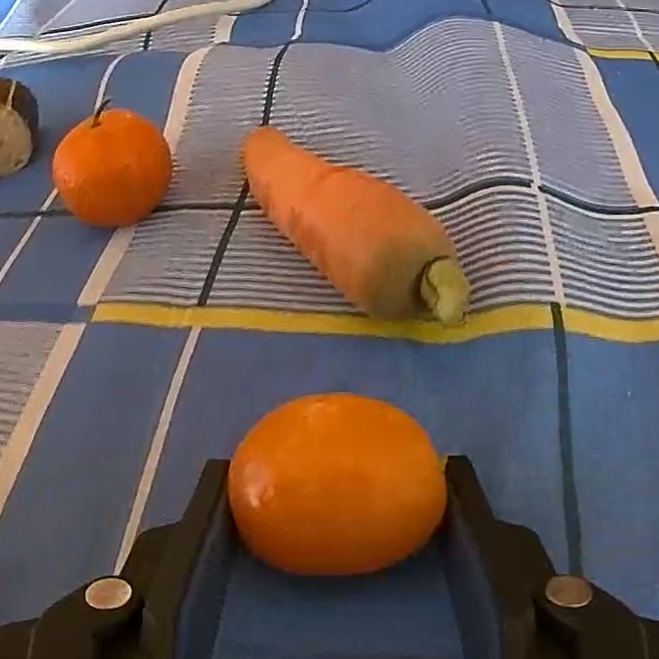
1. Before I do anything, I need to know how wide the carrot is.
0.027 meters
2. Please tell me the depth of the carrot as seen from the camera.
0.142 meters
